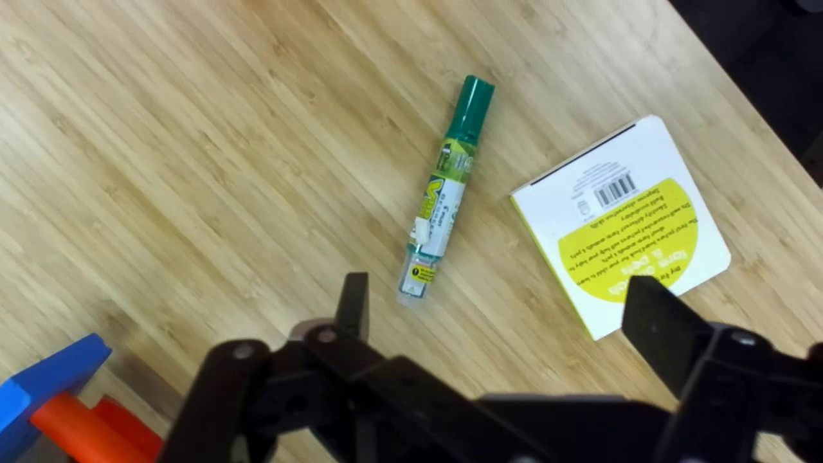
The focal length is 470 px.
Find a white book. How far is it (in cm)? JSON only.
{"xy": [617, 186], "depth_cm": 26.5}
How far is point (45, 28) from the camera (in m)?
0.27
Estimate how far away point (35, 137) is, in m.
0.28
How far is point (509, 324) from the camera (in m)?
0.29
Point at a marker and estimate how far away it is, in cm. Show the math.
Location: (443, 193)
Endpoints: (407, 298), (484, 81)
Apparent size = √((484 - 407)² + (298 - 81)²) = 230 px
Real size ≈ 12.7 cm
Distance = focal length · real size / apparent size = 470 · 12.7 / 230 = 26.0 cm
